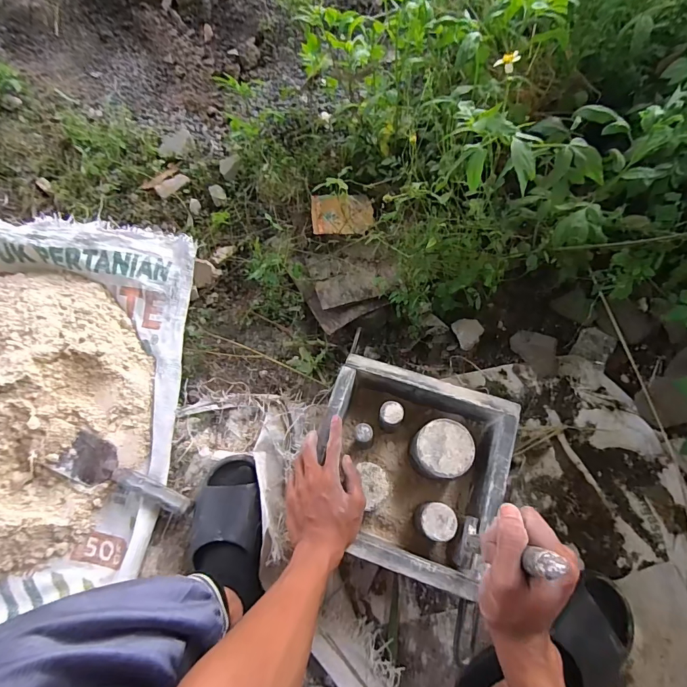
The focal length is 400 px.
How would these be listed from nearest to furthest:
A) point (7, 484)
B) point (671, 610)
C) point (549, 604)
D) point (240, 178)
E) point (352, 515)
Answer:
point (549, 604) < point (352, 515) < point (671, 610) < point (7, 484) < point (240, 178)

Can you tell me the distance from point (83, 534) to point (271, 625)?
47.3cm

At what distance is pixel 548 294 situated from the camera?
0.689m

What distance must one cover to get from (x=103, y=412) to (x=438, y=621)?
0.604 meters

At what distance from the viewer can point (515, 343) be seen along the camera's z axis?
678mm

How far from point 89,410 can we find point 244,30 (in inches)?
36.31

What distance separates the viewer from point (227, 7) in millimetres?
970

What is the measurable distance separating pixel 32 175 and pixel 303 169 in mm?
590

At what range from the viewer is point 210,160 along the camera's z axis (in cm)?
84.0

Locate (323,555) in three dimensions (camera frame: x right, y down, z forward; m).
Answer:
(-0.021, 0.222, 0.422)

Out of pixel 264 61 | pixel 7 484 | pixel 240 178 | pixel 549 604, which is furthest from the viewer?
pixel 264 61

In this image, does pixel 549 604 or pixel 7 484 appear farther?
pixel 7 484

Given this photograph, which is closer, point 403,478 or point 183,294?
point 403,478

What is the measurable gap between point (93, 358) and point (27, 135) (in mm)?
586

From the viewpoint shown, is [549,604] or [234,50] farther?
[234,50]

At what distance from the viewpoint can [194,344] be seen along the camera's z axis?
71.2 centimetres

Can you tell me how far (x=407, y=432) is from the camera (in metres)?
0.610

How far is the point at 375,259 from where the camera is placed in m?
0.721

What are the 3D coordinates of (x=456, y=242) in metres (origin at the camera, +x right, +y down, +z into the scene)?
(0.159, -0.142, 0.564)

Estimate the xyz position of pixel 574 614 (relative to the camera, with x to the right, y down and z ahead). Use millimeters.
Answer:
(294, 344, 511)

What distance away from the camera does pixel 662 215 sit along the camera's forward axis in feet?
1.621

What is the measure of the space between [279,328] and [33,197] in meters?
0.608

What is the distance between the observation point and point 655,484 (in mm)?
609
